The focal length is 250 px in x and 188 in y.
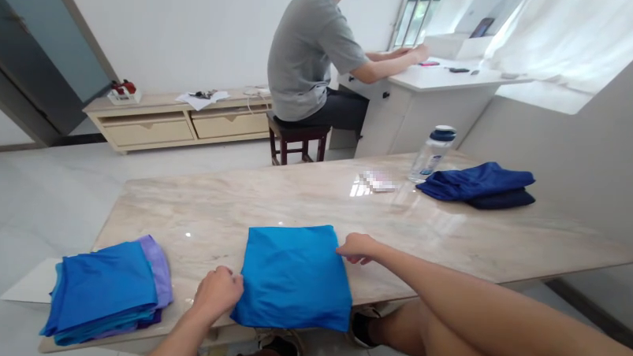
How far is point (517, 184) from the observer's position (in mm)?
825

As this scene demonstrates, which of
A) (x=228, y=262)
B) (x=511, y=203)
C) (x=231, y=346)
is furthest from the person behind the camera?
(x=511, y=203)

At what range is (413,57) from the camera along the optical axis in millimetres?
1235

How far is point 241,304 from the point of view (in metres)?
0.405

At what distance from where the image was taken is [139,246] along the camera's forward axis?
1.581 ft

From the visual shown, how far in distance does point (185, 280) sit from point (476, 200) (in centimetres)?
86.1

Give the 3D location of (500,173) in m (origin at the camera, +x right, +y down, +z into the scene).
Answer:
(0.543, -0.003, 0.851)

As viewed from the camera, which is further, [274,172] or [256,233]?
[274,172]

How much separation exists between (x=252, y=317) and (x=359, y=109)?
137.3cm

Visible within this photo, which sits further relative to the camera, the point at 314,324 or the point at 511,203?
the point at 511,203

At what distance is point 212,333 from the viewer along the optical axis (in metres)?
0.597

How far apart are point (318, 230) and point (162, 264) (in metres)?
0.397

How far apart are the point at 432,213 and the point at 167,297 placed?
2.437 feet

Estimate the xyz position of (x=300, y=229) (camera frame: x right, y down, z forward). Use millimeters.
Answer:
(-43, 179, 620)

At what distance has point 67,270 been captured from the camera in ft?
1.278

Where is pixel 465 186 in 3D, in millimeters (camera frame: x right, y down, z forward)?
(436, 44, 813)

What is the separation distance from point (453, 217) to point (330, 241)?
38.2 centimetres

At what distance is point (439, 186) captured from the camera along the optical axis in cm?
85.0

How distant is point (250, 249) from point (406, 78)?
108.1 cm

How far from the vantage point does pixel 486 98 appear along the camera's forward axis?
4.014ft

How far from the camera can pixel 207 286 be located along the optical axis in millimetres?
361

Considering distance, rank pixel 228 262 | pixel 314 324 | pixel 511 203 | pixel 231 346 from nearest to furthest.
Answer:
1. pixel 314 324
2. pixel 228 262
3. pixel 231 346
4. pixel 511 203
